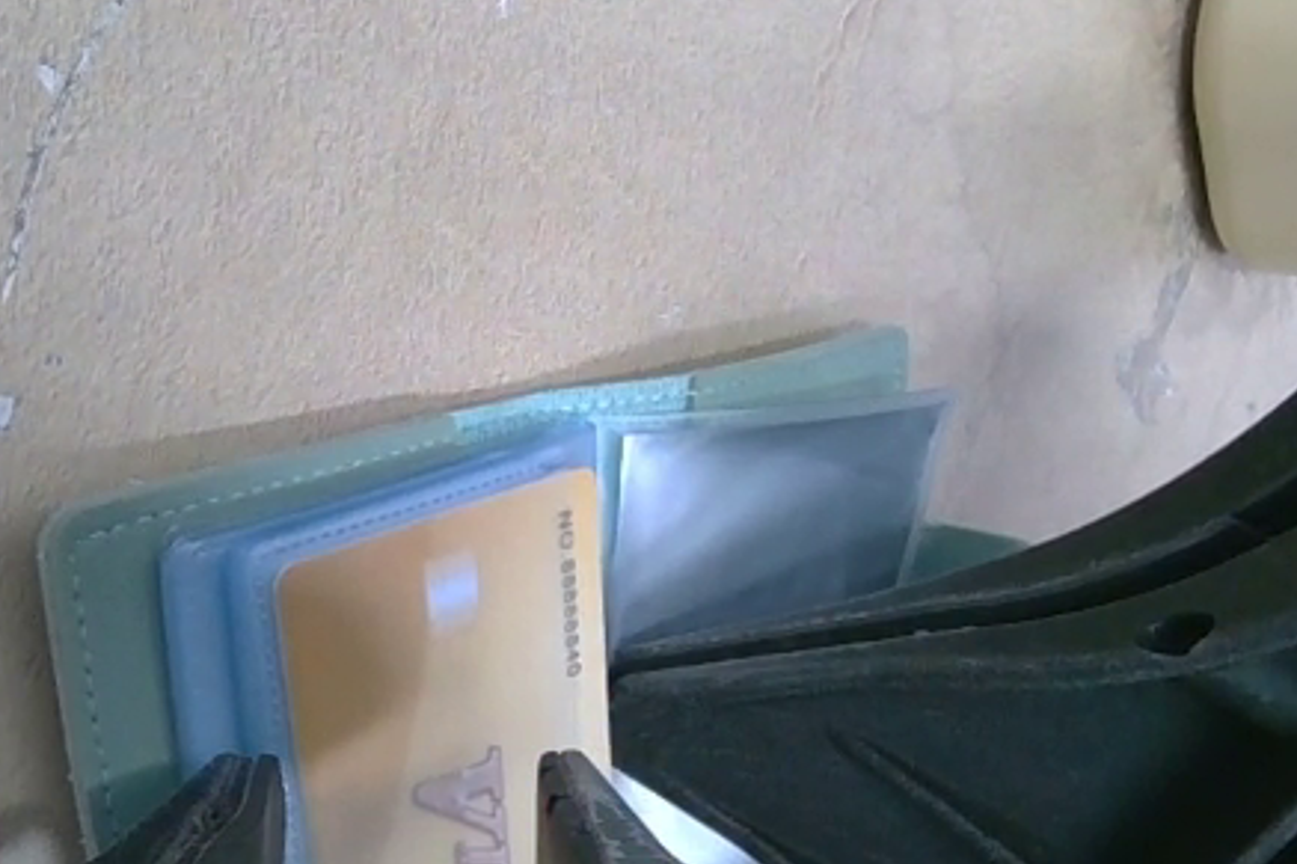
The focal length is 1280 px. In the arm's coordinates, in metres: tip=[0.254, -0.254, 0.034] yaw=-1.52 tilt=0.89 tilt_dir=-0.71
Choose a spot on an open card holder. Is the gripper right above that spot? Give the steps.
Open card holder: at (117, 616)
Spot straight below the gripper: (343, 751)
Gap right in the image ≈ -0.025 m
Gap up in the image ≈ 0.020 m
Image right, in the arm's axes = (cos(yaw), sin(yaw)) = (cos(-1.52), sin(-1.52)) = (0.051, -0.999)
Image up, in the arm's axes = (-sin(yaw), cos(yaw)) = (0.999, 0.051)
Move = gap right × image right + gap up × image up = -0.025 × (0.051, -0.999) + 0.020 × (0.999, 0.051) = (0.019, 0.026) m
New position = tip + move = (0.254, -0.254) + (0.019, 0.026) = (0.273, -0.228) m
Length of the move = √(0.019² + 0.026²) = 0.032 m
Lined up (within 0.02 m)? 0.032 ≥ 0.02, so no
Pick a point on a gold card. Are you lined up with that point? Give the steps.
Gold card: at (443, 616)
Spot straight below the gripper: (343, 751)
Gap right in the image ≈ 0.016 m
Gap up in the image ≈ 0.014 m
Image right, in the arm's axes = (cos(yaw), sin(yaw)) = (cos(-1.52), sin(-1.52)) = (0.051, -0.999)
Image up, in the arm's axes = (-sin(yaw), cos(yaw)) = (0.999, 0.051)
Move = gap right × image right + gap up × image up = 0.016 × (0.051, -0.999) + 0.014 × (0.999, 0.051) = (0.015, -0.015) m
New position = tip + move = (0.254, -0.254) + (0.015, -0.015) = (0.269, -0.269) m
Length of the move = √(0.015² + (-0.015)²) = 0.021 m
Lined up (within 0.02 m)? 0.021 ≥ 0.02, so no
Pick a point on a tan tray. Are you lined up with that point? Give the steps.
Tan tray: at (1289, 111)
Spot straight below the gripper: (343, 751)
Gap right in the image ≈ 0.241 m
Gap up in the image ≈ 0.093 m
Image right, in the arm's axes = (cos(yaw), sin(yaw)) = (cos(-1.52), sin(-1.52)) = (0.051, -0.999)
Image up, in the arm's axes = (-sin(yaw), cos(yaw)) = (0.999, 0.051)
Move = gap right × image right + gap up × image up = 0.241 × (0.051, -0.999) + 0.093 × (0.999, 0.051) = (0.105, -0.236) m
New position = tip + move = (0.254, -0.254) + (0.105, -0.236) = (0.359, -0.490) m
Length of the move = √(0.105² + (-0.236)²) = 0.258 m
Lined up (within 0.02 m)? 0.258 ≥ 0.02, so no
